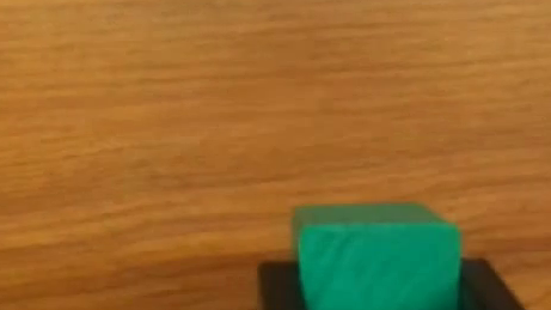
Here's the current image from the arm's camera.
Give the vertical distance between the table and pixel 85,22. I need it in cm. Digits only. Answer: 0.0
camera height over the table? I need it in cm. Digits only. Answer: 25.0
